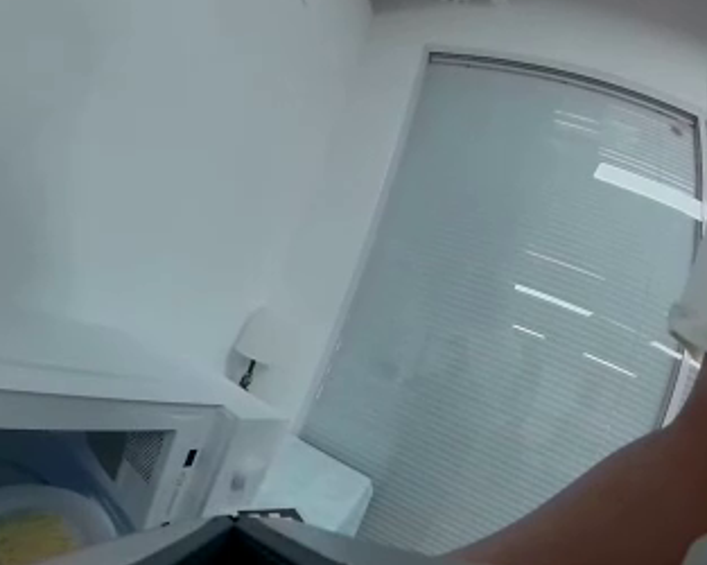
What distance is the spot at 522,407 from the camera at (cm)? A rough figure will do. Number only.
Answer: 101
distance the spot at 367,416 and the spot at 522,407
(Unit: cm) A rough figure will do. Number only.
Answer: 49
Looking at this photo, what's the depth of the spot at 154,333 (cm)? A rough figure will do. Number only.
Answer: 77
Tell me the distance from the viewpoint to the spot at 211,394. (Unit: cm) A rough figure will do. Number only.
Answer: 33
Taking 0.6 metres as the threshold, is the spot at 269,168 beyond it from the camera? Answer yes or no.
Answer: yes
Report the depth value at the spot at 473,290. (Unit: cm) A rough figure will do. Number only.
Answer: 113
